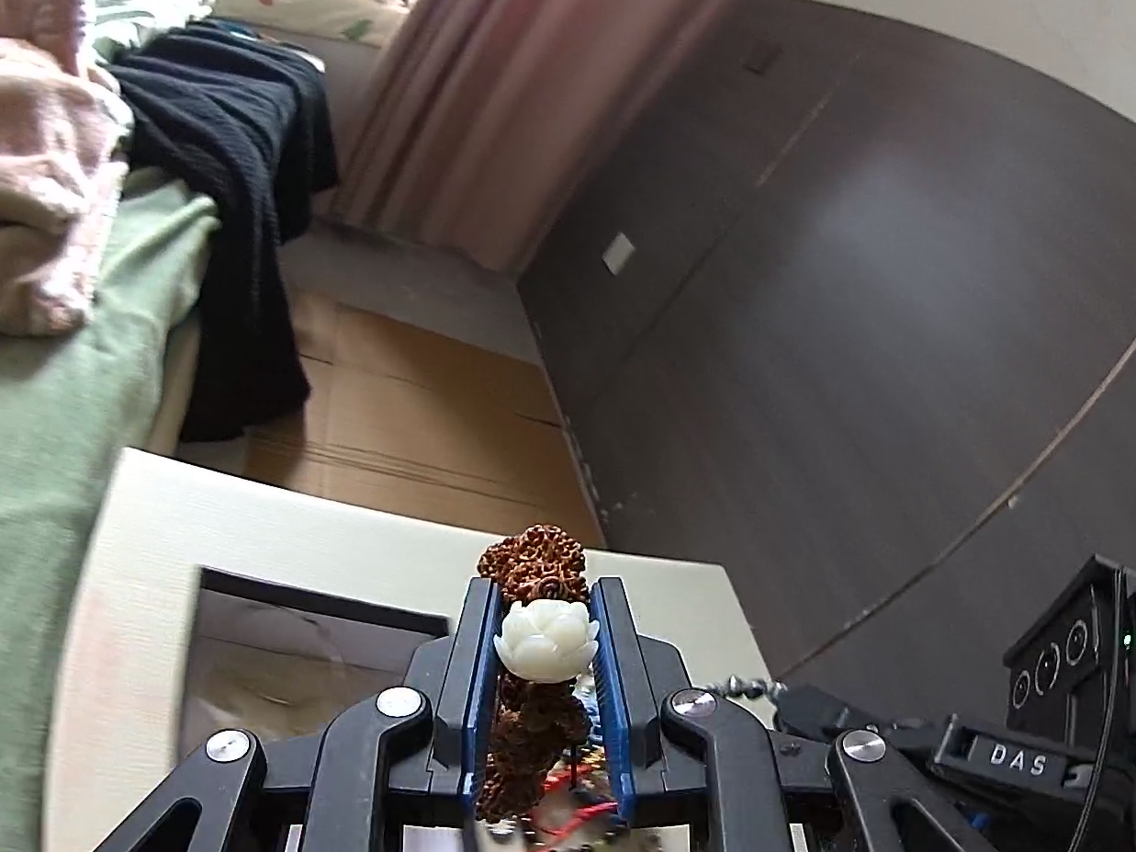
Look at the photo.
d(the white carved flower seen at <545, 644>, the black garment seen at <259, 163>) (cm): 64.1
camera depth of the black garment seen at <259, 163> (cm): 52.6
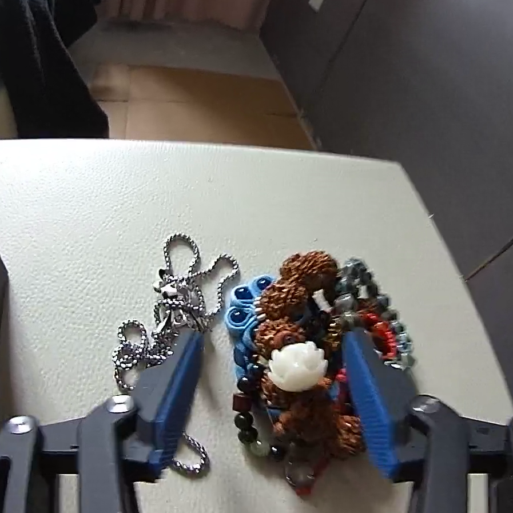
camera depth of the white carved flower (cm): 10.5
